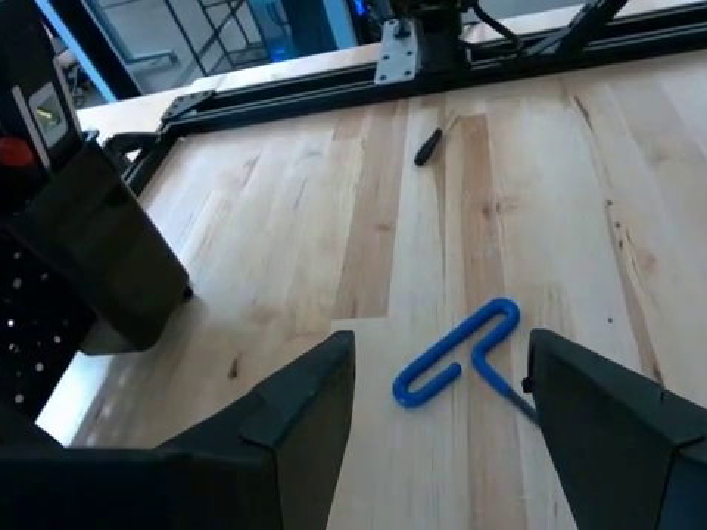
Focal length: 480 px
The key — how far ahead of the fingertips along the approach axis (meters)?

0.186 m

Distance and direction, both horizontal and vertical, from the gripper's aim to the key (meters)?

0.024 m right / 0.109 m down

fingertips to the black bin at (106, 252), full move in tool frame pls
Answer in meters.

0.203 m left / 0.038 m down / 0.192 m forward

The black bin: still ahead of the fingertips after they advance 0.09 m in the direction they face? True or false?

true

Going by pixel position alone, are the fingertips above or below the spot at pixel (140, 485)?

above

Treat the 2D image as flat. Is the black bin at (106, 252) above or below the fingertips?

above

